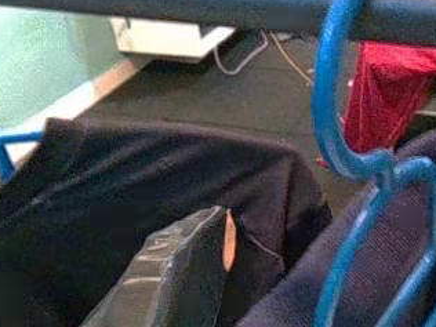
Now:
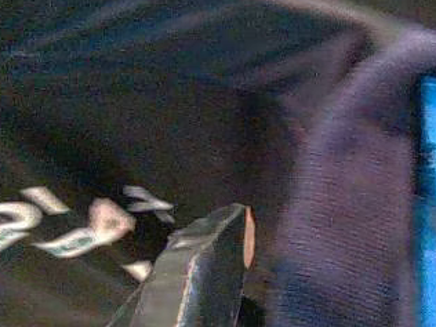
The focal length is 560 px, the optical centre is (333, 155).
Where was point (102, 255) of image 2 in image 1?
out of view
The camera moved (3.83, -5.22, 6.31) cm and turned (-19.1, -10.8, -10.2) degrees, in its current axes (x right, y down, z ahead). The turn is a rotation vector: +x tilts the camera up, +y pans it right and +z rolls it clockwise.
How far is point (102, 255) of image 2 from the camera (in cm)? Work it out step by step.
Match in image 1: out of view, so can't triangulate
Depth ≈ 34.7 cm
